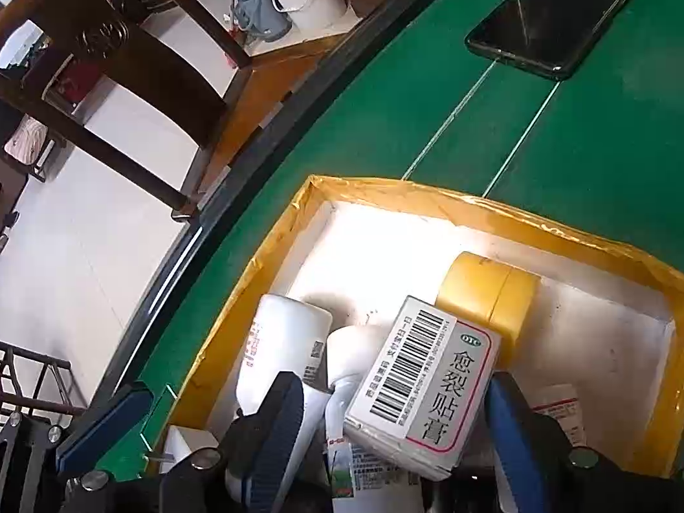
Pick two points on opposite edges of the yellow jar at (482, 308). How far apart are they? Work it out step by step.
Real span ≈ 3.2 cm
Endpoints: (438, 292), (523, 324)
Apparent span = √((523 - 438)² + (324 - 292)²) = 91 px
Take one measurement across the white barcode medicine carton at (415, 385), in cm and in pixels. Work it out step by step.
Real span ≈ 3.5 cm
Endpoints: (371, 366), (478, 413)
Apparent span = √((478 - 371)² + (413 - 366)²) = 117 px
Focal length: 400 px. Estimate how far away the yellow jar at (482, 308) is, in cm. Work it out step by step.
Depth = focal length × real span / apparent span = 400 × 3.2 / 91 = 14.1 cm
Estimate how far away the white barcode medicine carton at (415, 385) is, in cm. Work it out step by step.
Depth = focal length × real span / apparent span = 400 × 3.5 / 117 = 12.0 cm
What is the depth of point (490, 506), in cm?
13.0
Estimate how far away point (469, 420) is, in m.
0.112
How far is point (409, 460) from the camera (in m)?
0.109
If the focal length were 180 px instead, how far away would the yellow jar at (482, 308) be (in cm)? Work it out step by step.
Depth = focal length × real span / apparent span = 180 × 3.2 / 91 = 6.3 cm
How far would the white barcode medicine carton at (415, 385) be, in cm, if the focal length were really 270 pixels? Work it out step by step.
Depth = focal length × real span / apparent span = 270 × 3.5 / 117 = 8.1 cm
